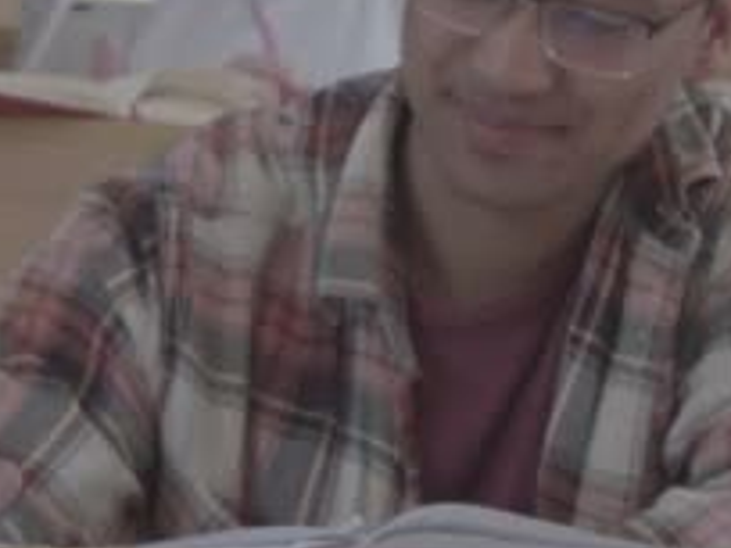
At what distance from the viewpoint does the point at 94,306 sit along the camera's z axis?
2.11 m

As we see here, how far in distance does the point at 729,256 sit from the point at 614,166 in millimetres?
80

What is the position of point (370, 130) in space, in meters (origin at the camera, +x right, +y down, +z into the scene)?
(0.00, -0.08, 2.14)

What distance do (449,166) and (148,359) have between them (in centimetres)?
20

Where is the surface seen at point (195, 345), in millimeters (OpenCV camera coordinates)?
(-94, 39, 2102)

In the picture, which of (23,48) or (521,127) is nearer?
(521,127)

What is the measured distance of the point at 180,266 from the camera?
2.12 m

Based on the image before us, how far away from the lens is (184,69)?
10.6 feet

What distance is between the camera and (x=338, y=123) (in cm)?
217

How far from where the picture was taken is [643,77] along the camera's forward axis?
2088 mm

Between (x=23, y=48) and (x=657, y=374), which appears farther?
(x=23, y=48)

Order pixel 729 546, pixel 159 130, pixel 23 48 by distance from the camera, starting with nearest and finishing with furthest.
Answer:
pixel 729 546, pixel 159 130, pixel 23 48

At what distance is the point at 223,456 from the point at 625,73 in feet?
0.99

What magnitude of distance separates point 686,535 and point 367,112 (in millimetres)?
338

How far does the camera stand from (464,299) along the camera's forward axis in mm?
2144

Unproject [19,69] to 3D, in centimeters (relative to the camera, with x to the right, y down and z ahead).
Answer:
(-32, -19, 355)

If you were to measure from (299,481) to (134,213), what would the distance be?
18 cm

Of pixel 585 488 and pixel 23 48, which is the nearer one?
pixel 585 488

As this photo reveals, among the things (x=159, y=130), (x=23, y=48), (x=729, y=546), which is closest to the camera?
(x=729, y=546)

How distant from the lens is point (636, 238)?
2120mm

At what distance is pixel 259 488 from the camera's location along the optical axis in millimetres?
2096

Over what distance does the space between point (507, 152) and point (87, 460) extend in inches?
11.1

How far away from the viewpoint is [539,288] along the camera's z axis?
2.14 metres
